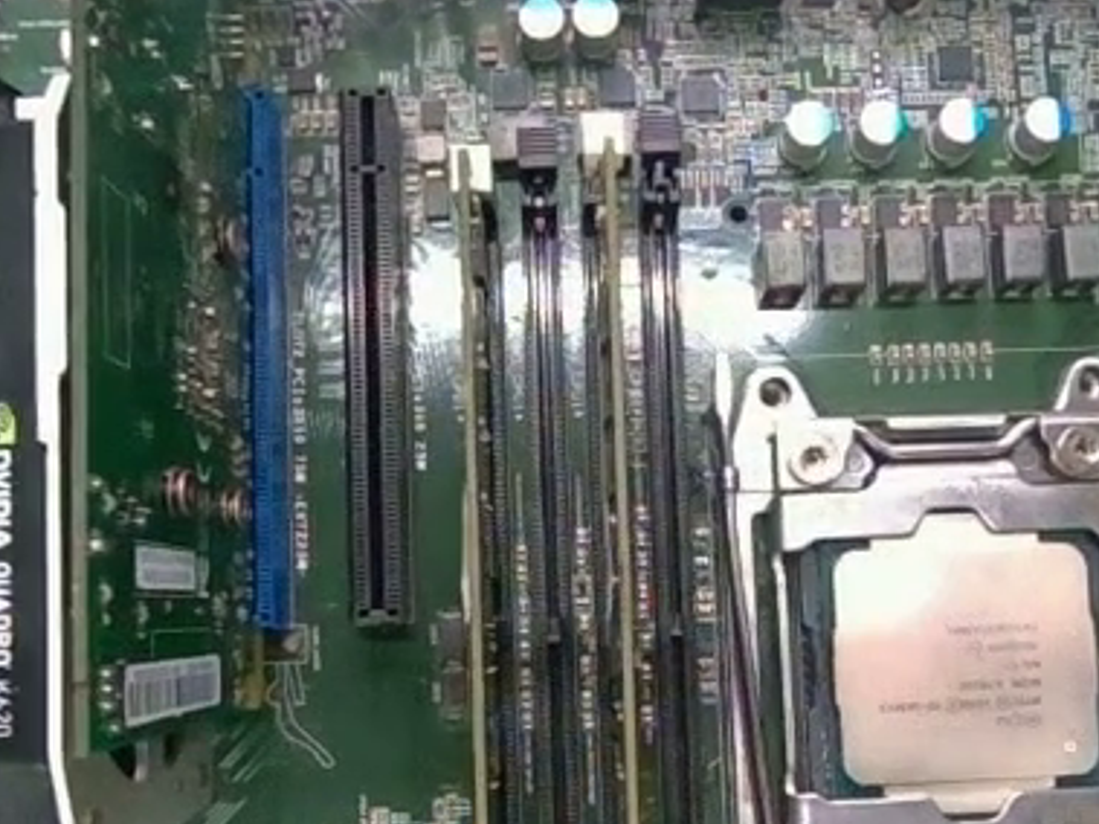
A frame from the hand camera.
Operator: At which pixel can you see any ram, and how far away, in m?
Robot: 624,552, 0.195 m
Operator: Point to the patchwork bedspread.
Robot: I can't answer that: there isn't a patchwork bedspread in the photo.
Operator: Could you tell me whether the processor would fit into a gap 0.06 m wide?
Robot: yes
